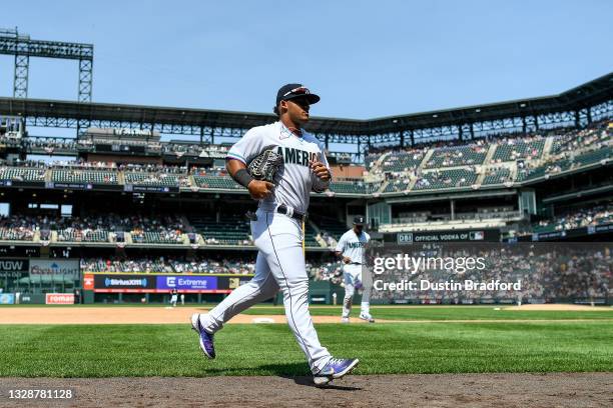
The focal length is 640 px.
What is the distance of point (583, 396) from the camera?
14.7 ft

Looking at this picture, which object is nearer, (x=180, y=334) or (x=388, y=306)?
(x=180, y=334)

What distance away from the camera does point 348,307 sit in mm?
15148

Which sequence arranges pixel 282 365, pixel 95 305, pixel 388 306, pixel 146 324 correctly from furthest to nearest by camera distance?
pixel 95 305 → pixel 388 306 → pixel 146 324 → pixel 282 365

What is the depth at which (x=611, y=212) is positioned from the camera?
41.8 m

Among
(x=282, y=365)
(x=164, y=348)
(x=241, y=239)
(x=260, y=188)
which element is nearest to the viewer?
(x=260, y=188)

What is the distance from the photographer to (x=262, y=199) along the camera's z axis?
18.0ft

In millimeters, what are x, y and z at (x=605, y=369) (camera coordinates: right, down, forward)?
(2802, 1554, 5965)

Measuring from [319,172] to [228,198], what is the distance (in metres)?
50.6

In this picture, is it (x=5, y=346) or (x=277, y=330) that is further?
(x=277, y=330)

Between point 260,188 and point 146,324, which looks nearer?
point 260,188

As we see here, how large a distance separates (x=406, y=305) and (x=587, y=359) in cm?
2734

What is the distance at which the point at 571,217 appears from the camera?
45.5 metres

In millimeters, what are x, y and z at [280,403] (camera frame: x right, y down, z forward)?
(-168, 1311, 4176)

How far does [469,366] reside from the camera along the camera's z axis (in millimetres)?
6121

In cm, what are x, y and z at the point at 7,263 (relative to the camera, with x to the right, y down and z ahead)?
(-2233, 445, 4753)

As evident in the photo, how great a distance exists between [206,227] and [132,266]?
9.15 metres

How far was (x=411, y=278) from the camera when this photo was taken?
3328 cm

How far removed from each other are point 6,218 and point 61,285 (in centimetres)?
1219

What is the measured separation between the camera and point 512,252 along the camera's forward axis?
3256cm

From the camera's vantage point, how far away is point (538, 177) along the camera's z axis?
159 feet

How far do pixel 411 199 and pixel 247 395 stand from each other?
51566 mm

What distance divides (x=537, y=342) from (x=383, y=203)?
47.6 m
